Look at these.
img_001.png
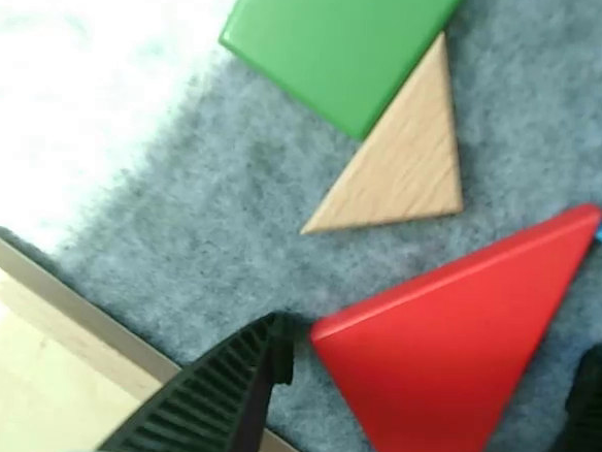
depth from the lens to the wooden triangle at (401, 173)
Approx. 4 inches.
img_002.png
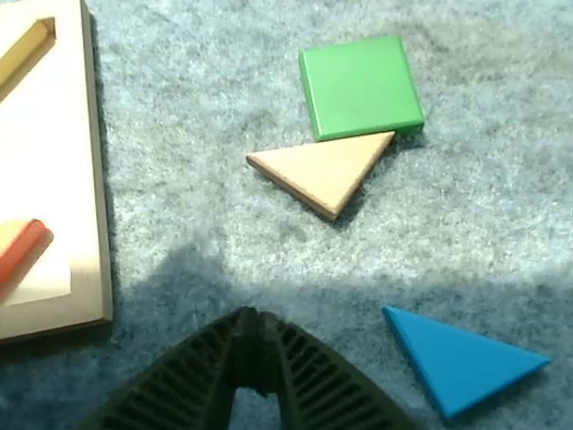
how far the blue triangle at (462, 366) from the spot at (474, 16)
Approx. 5 inches.
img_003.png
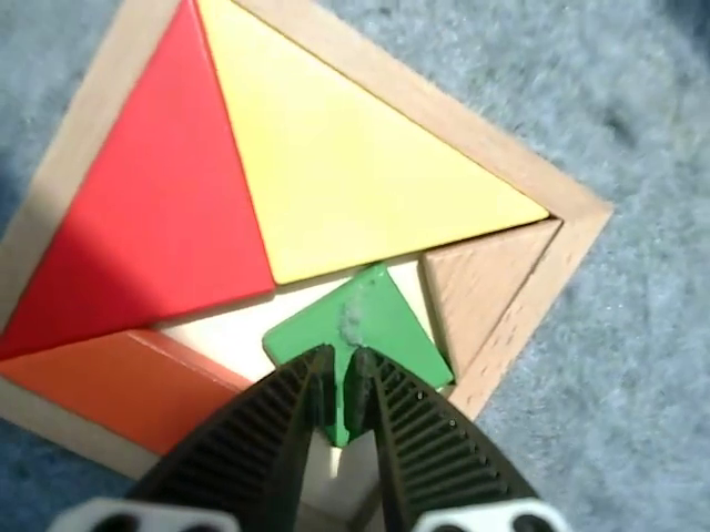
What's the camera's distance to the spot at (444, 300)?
Approx. 5 inches.
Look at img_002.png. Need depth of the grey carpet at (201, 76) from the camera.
Approx. 7 inches.
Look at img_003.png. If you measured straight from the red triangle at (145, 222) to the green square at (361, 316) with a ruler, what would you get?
Approx. 2 inches.
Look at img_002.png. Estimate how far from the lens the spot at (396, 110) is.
Approx. 6 inches.
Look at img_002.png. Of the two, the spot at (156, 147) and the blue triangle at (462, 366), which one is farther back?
The spot at (156, 147).
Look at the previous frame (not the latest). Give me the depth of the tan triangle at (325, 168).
Approx. 6 inches.
